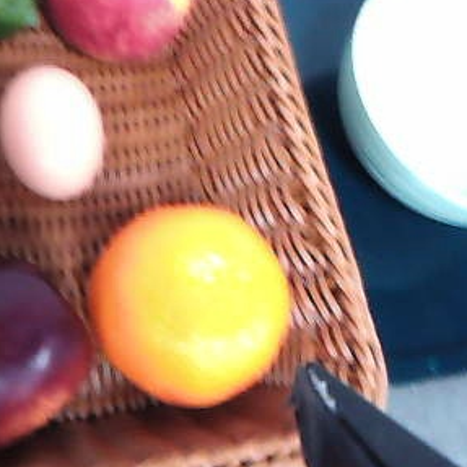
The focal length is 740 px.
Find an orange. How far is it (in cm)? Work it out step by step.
Pixel: (189, 285)
Endpoints: (119, 232), (261, 374)
Apparent span = sqrt((261 - 119)**2 + (374 - 232)**2) = 201 px
Actual span ~ 7.6 cm
Distance from the camera = focal length * actual span / apparent span = 740 * 7.6 / 201 = 28.0 cm
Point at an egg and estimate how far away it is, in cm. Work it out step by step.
Pixel: (51, 126)
Endpoints: (51, 65), (51, 197)
Apparent span = 197 - 65 = 132 px
Actual span ~ 5.6 cm
Distance from the camera = focal length * actual span / apparent span = 740 * 5.6 / 132 = 31.4 cm
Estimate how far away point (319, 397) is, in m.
0.112
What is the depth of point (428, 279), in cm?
37.5
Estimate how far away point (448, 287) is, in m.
0.376
